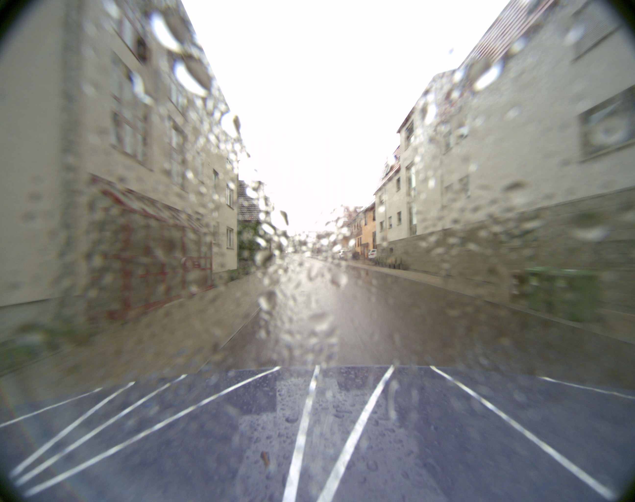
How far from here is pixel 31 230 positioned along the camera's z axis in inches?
145

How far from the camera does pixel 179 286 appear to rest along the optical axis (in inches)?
255

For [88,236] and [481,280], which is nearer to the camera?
[88,236]

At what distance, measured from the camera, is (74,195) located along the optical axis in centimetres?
420

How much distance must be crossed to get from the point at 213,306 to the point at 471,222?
435 inches

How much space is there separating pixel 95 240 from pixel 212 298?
12.2ft

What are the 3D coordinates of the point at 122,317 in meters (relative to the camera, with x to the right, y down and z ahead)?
(-3.83, 1.24, 4.35)

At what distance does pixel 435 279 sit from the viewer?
1216 cm

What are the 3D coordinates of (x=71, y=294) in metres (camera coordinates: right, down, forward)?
(-4.62, 0.78, 4.17)

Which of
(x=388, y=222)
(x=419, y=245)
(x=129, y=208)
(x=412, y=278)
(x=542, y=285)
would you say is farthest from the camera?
(x=388, y=222)

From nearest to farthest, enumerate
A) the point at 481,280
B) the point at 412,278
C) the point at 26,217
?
1. the point at 26,217
2. the point at 481,280
3. the point at 412,278

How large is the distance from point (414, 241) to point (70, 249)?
16.4m

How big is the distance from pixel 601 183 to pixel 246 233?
20.0m

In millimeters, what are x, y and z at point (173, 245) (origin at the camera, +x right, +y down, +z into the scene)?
(-4020, -229, 6165)

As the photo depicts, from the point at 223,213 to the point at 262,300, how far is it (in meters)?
7.76

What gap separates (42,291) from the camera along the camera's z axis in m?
3.83

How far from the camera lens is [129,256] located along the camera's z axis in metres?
4.56

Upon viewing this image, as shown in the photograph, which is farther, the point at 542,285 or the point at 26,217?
the point at 542,285

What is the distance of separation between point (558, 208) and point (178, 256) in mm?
11194

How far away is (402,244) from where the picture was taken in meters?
18.0

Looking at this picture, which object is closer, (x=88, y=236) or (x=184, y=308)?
(x=88, y=236)

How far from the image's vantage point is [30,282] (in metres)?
3.66

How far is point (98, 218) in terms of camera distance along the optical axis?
4.30 metres
